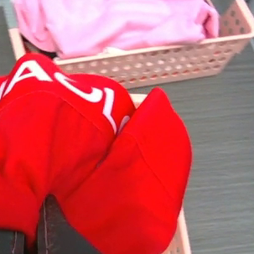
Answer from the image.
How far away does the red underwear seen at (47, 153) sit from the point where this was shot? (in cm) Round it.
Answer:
12 cm
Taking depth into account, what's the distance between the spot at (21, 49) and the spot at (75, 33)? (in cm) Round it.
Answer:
7 cm
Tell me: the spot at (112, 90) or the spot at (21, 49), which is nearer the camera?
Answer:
the spot at (112, 90)
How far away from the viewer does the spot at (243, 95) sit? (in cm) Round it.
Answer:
55 cm
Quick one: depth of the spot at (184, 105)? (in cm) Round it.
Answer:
52 cm
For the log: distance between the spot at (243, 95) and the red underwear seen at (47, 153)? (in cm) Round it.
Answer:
47 cm
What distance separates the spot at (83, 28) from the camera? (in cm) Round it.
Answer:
44 cm
